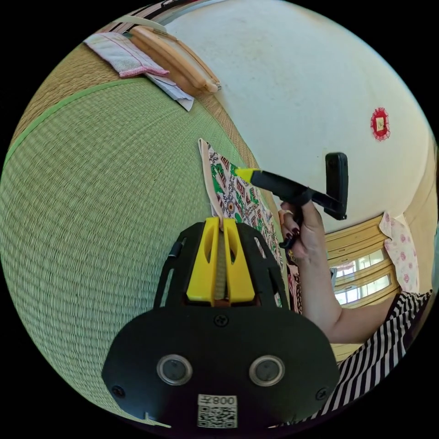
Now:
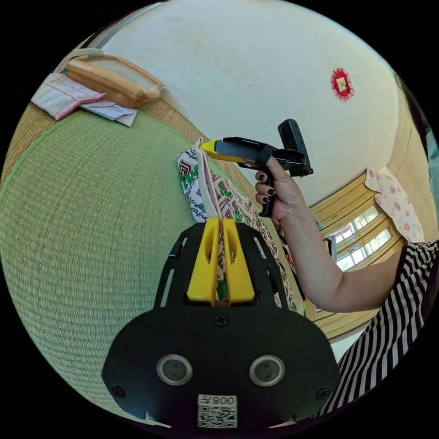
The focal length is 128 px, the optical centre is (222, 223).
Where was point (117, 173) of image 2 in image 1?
[176, 151]
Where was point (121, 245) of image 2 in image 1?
[170, 219]
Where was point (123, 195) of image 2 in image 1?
[178, 173]
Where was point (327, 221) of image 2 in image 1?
[334, 253]
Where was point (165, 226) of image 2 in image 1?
[208, 214]
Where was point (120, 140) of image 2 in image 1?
[180, 121]
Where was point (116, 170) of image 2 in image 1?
[175, 148]
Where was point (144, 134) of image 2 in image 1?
[199, 123]
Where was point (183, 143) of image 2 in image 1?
[227, 142]
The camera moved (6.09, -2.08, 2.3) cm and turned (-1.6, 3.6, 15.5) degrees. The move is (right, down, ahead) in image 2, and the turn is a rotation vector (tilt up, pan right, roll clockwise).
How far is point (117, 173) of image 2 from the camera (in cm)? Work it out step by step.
In image 1: (176, 151)
Lens distortion: too large to triangulate
Estimated depth ≈ 18.5 cm
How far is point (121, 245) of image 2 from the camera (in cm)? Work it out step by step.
In image 1: (170, 219)
Lens distortion: too large to triangulate
Estimated depth ≈ 15.3 cm
